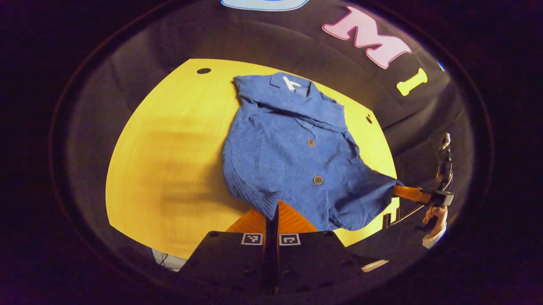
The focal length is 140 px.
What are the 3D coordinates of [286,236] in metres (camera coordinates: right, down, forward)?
(0.011, 0.062, 0.076)

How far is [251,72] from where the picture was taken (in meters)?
0.448

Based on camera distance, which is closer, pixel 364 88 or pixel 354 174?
pixel 354 174

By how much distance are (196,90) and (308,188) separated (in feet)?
1.503

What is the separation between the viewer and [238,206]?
24.6 centimetres

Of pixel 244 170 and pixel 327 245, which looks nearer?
pixel 327 245

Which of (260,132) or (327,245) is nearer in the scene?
(327,245)

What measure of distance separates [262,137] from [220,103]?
17.9 centimetres

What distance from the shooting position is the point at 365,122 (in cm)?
58.1

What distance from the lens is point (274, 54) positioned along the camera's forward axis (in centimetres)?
41.8

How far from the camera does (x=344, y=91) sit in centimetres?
57.5

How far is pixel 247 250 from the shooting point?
2.44 inches

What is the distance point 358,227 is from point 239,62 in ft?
2.572

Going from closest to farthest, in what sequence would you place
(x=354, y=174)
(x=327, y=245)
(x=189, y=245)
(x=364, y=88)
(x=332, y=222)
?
(x=327, y=245) < (x=189, y=245) < (x=332, y=222) < (x=354, y=174) < (x=364, y=88)

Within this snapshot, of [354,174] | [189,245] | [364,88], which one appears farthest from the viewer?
[364,88]

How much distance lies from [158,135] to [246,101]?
26.0 centimetres

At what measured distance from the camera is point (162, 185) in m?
0.213

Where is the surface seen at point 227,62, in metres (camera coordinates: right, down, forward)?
(-0.188, -0.459, 0.434)

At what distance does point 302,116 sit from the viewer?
361mm

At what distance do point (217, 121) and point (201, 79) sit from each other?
0.246 metres

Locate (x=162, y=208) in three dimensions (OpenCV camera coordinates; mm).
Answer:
(-225, 124, 192)

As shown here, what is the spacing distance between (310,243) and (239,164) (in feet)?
0.689

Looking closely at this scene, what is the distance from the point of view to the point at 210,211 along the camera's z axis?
0.743 feet
